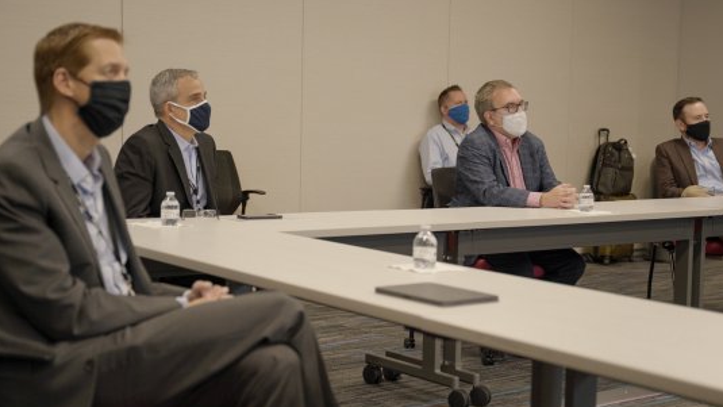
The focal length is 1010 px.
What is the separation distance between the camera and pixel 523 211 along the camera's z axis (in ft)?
14.8

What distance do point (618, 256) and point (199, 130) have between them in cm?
494

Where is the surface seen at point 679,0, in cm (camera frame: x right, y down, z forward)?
(286, -182, 900)

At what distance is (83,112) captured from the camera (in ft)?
7.53

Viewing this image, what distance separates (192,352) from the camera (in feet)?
6.74

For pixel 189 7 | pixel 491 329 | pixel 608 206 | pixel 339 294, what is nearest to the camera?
pixel 491 329

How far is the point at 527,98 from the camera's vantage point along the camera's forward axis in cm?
803

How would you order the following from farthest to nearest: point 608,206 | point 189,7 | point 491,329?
point 189,7 → point 608,206 → point 491,329

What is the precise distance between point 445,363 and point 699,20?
227 inches

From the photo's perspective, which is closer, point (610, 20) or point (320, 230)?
point (320, 230)

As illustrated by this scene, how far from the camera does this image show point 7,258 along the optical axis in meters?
1.99

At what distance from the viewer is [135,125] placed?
614 centimetres

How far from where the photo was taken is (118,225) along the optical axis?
2.43 meters

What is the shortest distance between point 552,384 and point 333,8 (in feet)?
16.4

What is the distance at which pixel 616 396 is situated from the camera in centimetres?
391

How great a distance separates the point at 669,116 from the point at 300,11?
3.91 meters

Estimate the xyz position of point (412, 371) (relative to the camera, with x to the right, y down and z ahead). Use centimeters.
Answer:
(22, 70, 421)

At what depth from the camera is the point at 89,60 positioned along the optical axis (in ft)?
7.52

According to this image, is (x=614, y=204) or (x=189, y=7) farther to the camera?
(x=189, y=7)

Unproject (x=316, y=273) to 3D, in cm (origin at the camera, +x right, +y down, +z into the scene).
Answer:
(-11, 18, 258)

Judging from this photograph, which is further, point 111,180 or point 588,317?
point 111,180

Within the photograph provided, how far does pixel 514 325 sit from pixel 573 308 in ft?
0.75

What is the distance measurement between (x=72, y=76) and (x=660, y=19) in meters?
7.52
